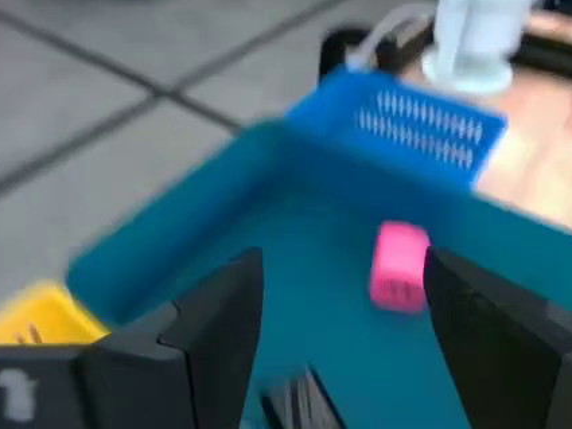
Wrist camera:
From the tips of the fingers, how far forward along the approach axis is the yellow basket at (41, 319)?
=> 9.2 centimetres.
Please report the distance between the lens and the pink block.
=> 27.0 centimetres.
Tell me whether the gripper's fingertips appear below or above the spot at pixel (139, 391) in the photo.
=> Above.
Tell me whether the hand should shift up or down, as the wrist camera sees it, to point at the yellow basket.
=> Down.
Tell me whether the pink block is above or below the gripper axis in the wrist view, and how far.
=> Down by 9.3 centimetres.
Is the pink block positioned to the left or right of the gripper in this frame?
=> Right.
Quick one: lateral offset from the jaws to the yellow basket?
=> Left by 15.0 centimetres.
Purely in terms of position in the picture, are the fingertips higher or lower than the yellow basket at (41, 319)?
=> Higher.
